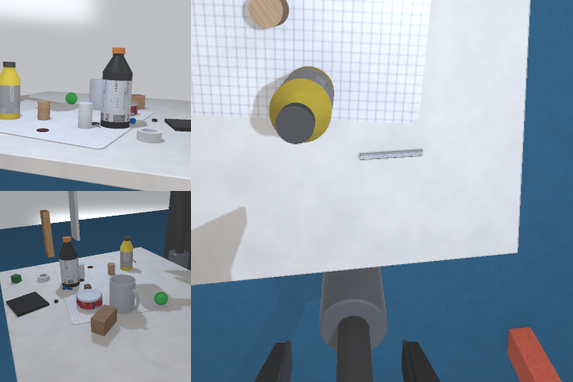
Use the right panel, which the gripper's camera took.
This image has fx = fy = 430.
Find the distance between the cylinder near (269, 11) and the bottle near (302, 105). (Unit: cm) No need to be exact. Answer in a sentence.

Taking depth into account, the cylinder near (269, 11) and the bottle near (302, 105) are 11 centimeters apart.

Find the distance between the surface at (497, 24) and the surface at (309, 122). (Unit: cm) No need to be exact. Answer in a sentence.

Taking depth into account, the surface at (497, 24) and the surface at (309, 122) are 24 centimeters apart.

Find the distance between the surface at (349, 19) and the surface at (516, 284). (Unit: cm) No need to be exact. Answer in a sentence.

Taking depth into account, the surface at (349, 19) and the surface at (516, 284) are 119 centimeters apart.

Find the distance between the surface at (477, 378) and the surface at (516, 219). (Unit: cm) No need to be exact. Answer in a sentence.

Taking depth into account, the surface at (477, 378) and the surface at (516, 219) are 123 centimeters apart.

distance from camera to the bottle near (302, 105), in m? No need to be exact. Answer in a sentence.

Along the camera's viewing axis, the bottle near (302, 105) is 0.33 meters out.

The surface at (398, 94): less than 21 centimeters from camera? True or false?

False

